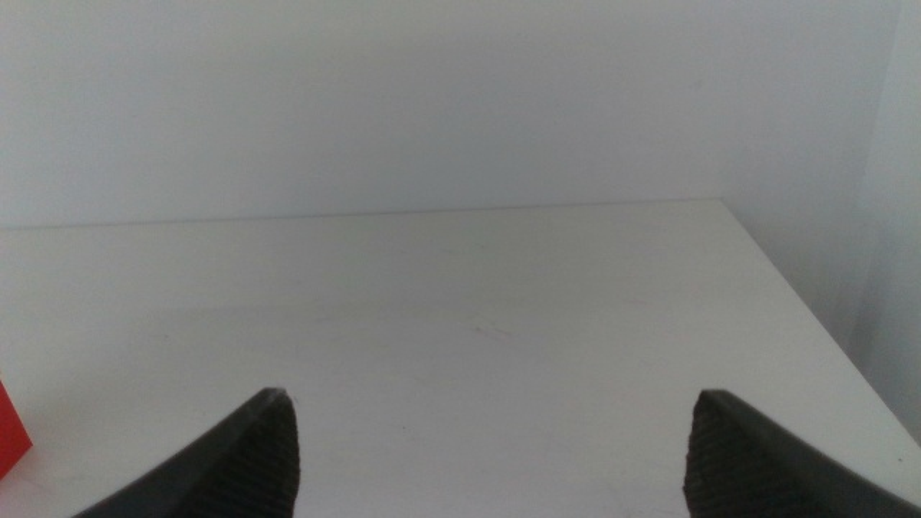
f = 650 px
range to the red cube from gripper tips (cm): 35.8
